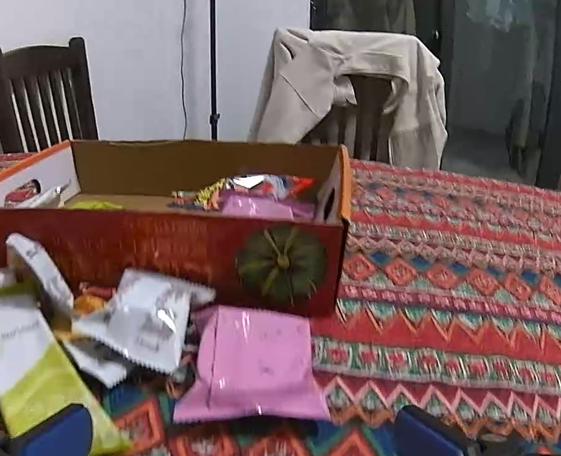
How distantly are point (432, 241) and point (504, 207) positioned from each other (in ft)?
0.634

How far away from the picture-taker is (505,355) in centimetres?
27.4

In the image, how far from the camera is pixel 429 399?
0.236 m

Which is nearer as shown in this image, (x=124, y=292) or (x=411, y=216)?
(x=124, y=292)

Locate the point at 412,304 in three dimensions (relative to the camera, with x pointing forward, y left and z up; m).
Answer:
(0.330, -0.098, -0.054)

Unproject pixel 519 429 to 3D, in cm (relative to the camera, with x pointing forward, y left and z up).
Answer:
(21.2, -13.4, -10.4)

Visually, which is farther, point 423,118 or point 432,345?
point 423,118

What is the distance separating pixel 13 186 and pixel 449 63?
192.1cm

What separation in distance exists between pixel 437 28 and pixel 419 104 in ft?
2.882

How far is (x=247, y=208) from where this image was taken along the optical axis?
345 millimetres

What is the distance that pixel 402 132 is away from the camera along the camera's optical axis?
1.271 metres

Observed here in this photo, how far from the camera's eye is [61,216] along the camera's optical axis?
298 millimetres

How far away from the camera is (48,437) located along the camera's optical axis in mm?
91

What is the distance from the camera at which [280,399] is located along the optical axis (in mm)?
214

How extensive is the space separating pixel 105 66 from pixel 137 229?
1.235 metres

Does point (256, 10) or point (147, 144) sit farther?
point (256, 10)

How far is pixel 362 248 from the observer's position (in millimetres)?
415
